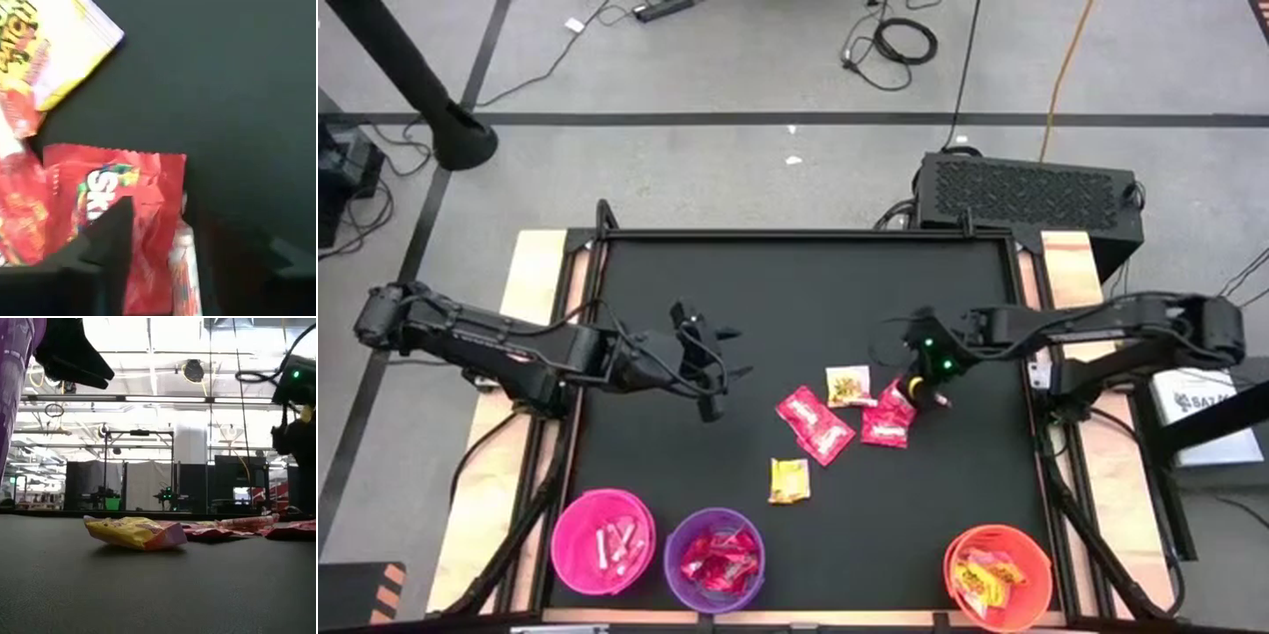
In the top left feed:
Input: Across and up/down, how far is the thin pale stick-shaped sweet at (184, 262) from where the TCP is pointing?
[A] right: 1 cm and up: 3 cm [B] right: 1 cm and down: 3 cm
Output: B
Input: What's the distance between the gripper's fingertips and the red packet at (151, 204)? No need to be exact.
Output: 1 cm.
Input: Give the depth of the thin pale stick-shaped sweet at (184, 262) relative to the camera.
[A] 3 cm [B] 26 cm [C] 12 cm [D] 6 cm
Output: C
